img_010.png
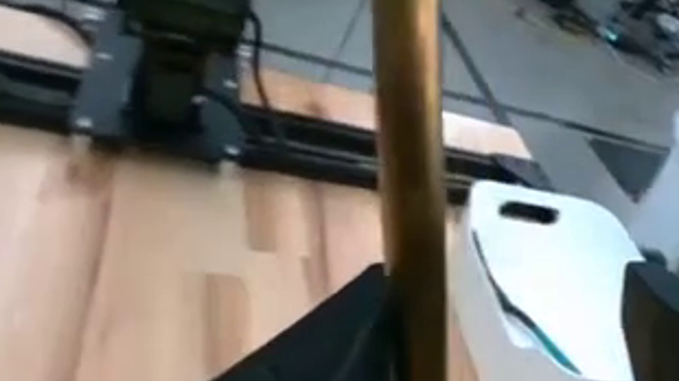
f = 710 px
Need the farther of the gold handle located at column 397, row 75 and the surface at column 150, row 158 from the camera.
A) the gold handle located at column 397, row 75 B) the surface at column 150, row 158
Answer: B
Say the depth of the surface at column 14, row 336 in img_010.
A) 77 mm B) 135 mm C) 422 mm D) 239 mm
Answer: C
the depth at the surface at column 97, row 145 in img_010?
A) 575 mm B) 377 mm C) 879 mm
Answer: A
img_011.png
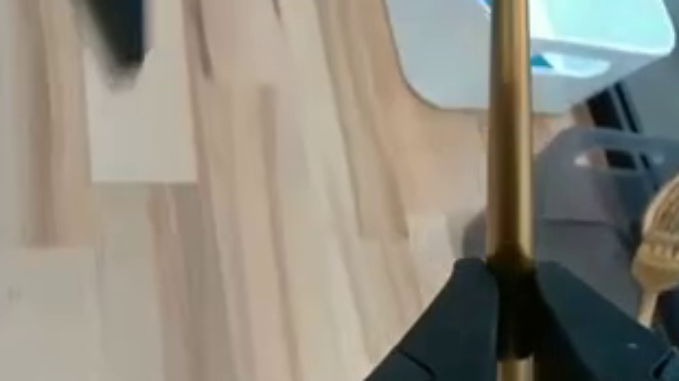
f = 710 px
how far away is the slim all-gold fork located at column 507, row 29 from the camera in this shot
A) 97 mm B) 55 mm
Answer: A
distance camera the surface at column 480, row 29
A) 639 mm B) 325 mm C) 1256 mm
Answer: B
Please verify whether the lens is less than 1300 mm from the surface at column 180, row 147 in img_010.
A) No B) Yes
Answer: B
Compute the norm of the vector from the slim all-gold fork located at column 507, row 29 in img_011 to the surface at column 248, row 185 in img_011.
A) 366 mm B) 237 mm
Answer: B
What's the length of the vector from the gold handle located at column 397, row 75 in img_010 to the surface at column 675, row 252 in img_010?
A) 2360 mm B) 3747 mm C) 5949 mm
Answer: A
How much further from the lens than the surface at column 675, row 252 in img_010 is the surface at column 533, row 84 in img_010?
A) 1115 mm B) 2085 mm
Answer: A
